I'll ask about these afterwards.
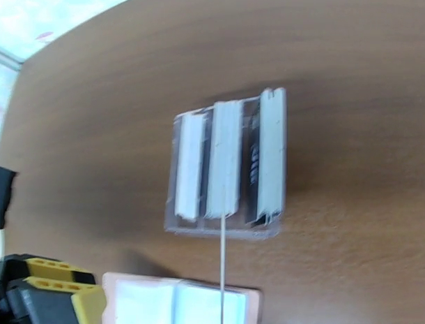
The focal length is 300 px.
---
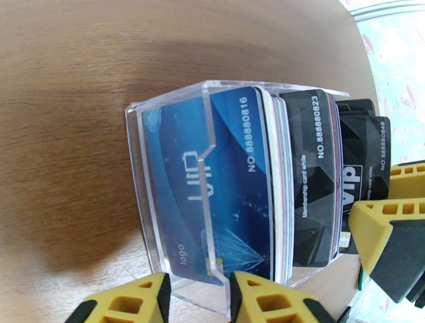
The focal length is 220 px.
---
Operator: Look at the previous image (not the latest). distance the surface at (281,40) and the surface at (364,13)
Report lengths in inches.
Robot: About 4.3in.
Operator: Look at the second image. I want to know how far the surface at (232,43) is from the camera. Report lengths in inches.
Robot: About 5.4in.
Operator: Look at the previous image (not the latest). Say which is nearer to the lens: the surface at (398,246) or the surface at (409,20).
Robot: The surface at (398,246).
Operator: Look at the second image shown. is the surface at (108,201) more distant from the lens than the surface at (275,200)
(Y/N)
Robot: Y.
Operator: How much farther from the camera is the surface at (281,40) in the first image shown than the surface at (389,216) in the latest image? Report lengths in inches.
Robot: 8.7in.
